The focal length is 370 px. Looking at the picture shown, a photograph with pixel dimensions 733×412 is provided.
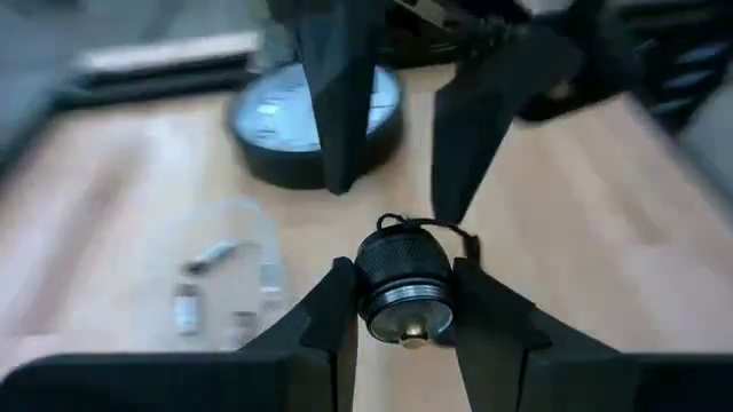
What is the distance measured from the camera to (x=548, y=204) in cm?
32.4

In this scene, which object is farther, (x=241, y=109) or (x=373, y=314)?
(x=241, y=109)

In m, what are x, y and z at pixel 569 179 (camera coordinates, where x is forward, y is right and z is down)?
(0.339, 0.184, -0.028)

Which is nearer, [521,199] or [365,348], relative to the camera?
[365,348]

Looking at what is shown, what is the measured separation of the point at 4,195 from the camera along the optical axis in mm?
398

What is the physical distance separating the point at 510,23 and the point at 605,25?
38 mm

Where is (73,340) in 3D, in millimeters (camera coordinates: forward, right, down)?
(283, -229, 101)

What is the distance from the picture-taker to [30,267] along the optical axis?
1.091 feet

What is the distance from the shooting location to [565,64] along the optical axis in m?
0.15

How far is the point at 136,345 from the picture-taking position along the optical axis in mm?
277

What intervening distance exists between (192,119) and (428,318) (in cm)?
44.9

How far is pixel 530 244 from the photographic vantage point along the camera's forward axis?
30.1cm

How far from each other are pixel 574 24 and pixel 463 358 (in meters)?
0.14

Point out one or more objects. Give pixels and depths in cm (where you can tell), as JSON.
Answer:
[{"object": "clear tub", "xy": [235, 275]}, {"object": "flashlight", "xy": [401, 287], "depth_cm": 9.2}]

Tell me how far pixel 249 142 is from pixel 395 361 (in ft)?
0.77

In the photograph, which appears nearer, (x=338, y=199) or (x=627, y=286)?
(x=627, y=286)

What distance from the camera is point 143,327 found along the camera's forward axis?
285mm

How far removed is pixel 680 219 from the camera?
29.9cm
